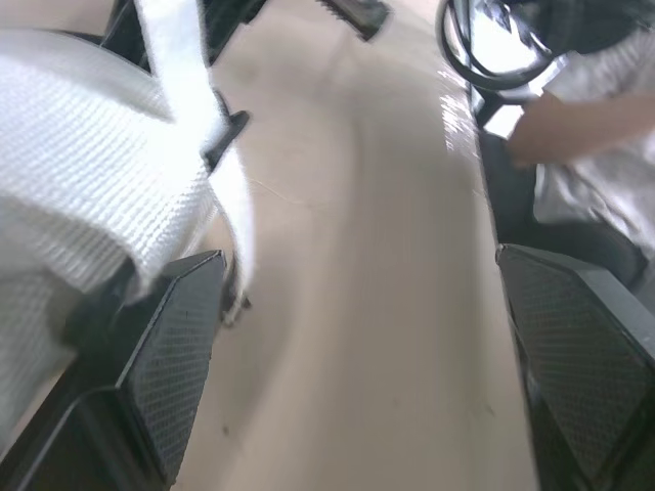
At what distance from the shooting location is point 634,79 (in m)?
0.691

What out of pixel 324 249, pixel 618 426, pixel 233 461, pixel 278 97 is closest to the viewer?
pixel 618 426

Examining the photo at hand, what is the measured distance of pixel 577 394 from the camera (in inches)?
2.74

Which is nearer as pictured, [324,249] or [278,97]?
[324,249]

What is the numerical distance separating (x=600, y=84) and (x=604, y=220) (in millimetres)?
258

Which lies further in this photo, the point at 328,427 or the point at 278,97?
the point at 278,97

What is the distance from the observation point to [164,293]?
66 mm

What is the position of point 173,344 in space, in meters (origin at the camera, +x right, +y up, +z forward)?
(-0.026, -0.017, 0.067)

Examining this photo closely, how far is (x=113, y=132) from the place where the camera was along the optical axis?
0.078 metres

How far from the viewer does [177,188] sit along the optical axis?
0.283 feet

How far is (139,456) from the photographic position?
0.060 metres

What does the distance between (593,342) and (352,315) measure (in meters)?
0.099

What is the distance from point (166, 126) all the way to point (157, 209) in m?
0.022

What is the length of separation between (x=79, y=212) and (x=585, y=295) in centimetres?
8.7

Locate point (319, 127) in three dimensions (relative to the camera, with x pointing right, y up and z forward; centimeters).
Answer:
(-0.5, 6.5, 22.5)

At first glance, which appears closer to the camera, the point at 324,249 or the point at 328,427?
the point at 328,427

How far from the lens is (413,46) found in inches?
14.03

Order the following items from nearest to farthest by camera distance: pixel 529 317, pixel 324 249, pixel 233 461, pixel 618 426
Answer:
pixel 618 426 → pixel 529 317 → pixel 233 461 → pixel 324 249

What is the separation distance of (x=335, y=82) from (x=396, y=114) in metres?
0.046

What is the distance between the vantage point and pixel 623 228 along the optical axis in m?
0.794

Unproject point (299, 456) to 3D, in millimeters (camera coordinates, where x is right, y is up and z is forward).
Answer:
(-9, -63, 119)

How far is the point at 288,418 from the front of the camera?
0.124 m

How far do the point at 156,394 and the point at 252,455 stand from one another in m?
0.063
